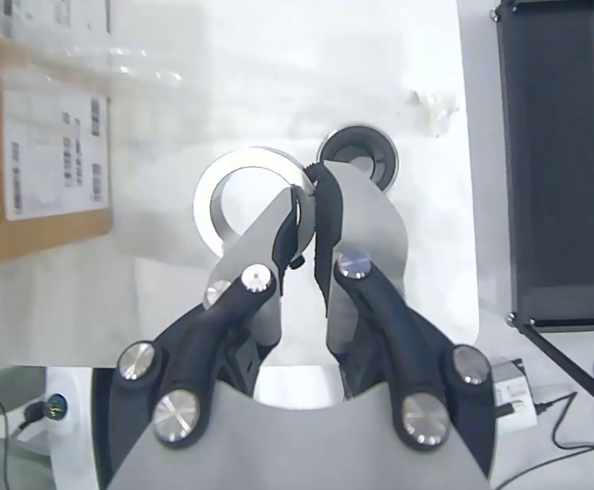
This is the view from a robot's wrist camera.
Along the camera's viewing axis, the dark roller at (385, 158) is 20 cm out.
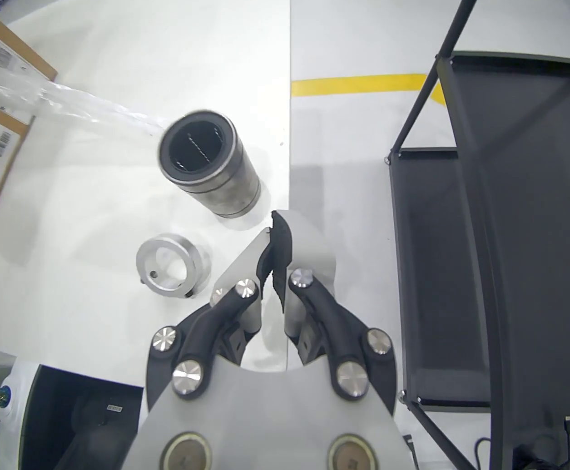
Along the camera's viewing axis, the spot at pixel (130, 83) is 24 cm out.
